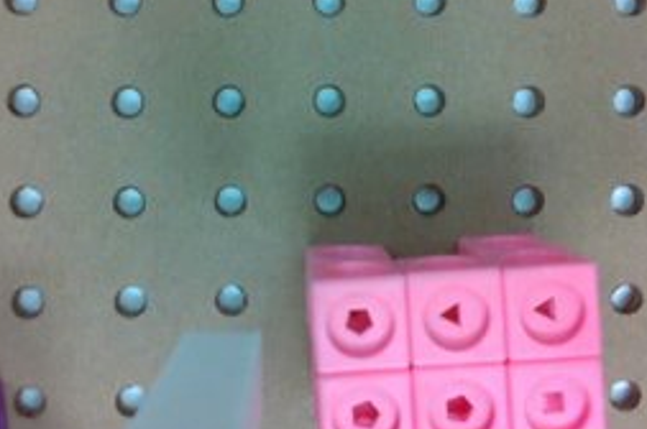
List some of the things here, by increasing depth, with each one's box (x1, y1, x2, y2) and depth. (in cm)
1. pink block: [307, 248, 409, 373]; 16.2 cm
2. pink block: [399, 255, 506, 365]; 16.2 cm
3. pink block: [460, 235, 601, 360]; 16.3 cm

